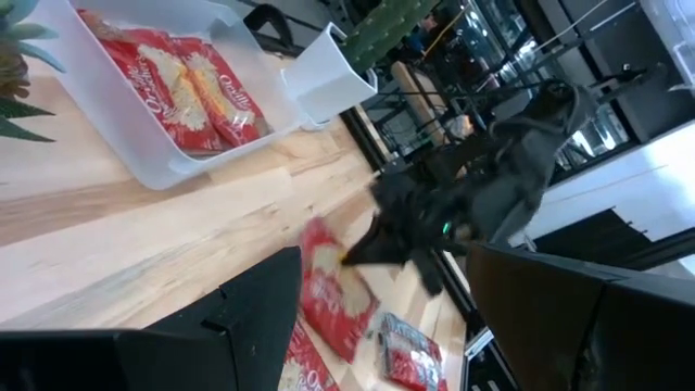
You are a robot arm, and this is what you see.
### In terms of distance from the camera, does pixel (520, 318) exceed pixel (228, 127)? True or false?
false

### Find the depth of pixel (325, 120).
Estimated at 61.0 cm.

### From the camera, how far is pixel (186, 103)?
Roughly 37.3 cm from the viewpoint.

